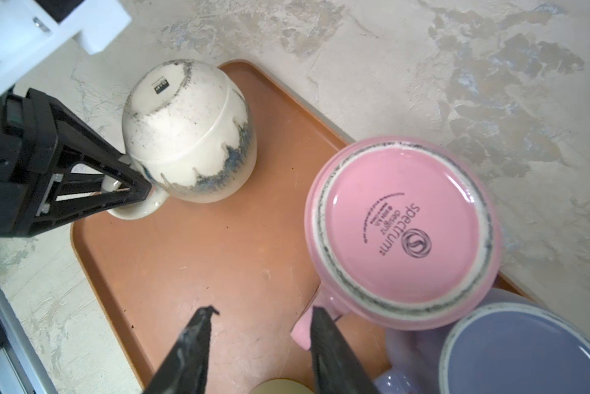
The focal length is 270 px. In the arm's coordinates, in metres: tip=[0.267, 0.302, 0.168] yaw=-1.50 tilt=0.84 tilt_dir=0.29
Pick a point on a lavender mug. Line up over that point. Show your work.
Lavender mug: at (528, 361)
Spot straight below the gripper: (298, 298)
Offset right in the image ~ 0.113 m
Offset up in the image ~ -0.019 m
Image right, in the arm's axes = (cos(yaw), sin(yaw)) = (cos(-1.50), sin(-1.50)) = (0.071, -0.997)
Image up, in the arm's axes = (-sin(yaw), cos(yaw)) = (0.997, 0.071)
Move = offset right * image right + offset up * image up = 0.113 * (0.071, -0.997) + (-0.019) * (0.997, 0.071) = (-0.011, -0.114) m
New position = tip + move = (0.267, 0.302) + (-0.011, -0.114) = (0.256, 0.188) m
Length of the move = sqrt((-0.011)**2 + (-0.114)**2) = 0.115 m
Lined up to begin with (within 0.02 m)? 0.115 >= 0.02, so no
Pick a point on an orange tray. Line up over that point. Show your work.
Orange tray: at (213, 253)
Spot straight below the gripper: (298, 298)
Offset right in the image ~ -0.079 m
Offset up in the image ~ 0.037 m
Image right, in the arm's axes = (cos(yaw), sin(yaw)) = (cos(-1.50), sin(-1.50)) = (0.071, -0.997)
Image up, in the arm's axes = (-sin(yaw), cos(yaw)) = (0.997, 0.071)
Move = offset right * image right + offset up * image up = -0.079 * (0.071, -0.997) + 0.037 * (0.997, 0.071) = (0.031, 0.081) m
New position = tip + move = (0.267, 0.302) + (0.031, 0.081) = (0.298, 0.383) m
Length of the move = sqrt(0.031**2 + 0.081**2) = 0.087 m
Lined up to begin with (within 0.02 m)? 0.087 >= 0.02, so no
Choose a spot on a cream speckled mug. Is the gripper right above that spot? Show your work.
Cream speckled mug: at (188, 136)
Spot straight below the gripper: (298, 298)
Offset right in the image ~ -0.059 m
Offset up in the image ~ 0.099 m
Image right, in the arm's axes = (cos(yaw), sin(yaw)) = (cos(-1.50), sin(-1.50)) = (0.071, -0.997)
Image up, in the arm's axes = (-sin(yaw), cos(yaw)) = (0.997, 0.071)
Move = offset right * image right + offset up * image up = -0.059 * (0.071, -0.997) + 0.099 * (0.997, 0.071) = (0.095, 0.066) m
New position = tip + move = (0.267, 0.302) + (0.095, 0.066) = (0.362, 0.368) m
Length of the move = sqrt(0.095**2 + 0.066**2) = 0.116 m
Lined up (within 0.02 m)? 0.116 >= 0.02, so no
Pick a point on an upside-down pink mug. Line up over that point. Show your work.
Upside-down pink mug: at (404, 232)
Spot straight below the gripper: (298, 298)
Offset right in the image ~ 0.062 m
Offset up in the image ~ 0.034 m
Image right, in the arm's axes = (cos(yaw), sin(yaw)) = (cos(-1.50), sin(-1.50)) = (0.071, -0.997)
Image up, in the arm's axes = (-sin(yaw), cos(yaw)) = (0.997, 0.071)
Move = offset right * image right + offset up * image up = 0.062 * (0.071, -0.997) + 0.034 * (0.997, 0.071) = (0.038, -0.059) m
New position = tip + move = (0.267, 0.302) + (0.038, -0.059) = (0.305, 0.243) m
Length of the move = sqrt(0.038**2 + (-0.059)**2) = 0.070 m
Lined up to begin with (within 0.02 m)? 0.070 >= 0.02, so no
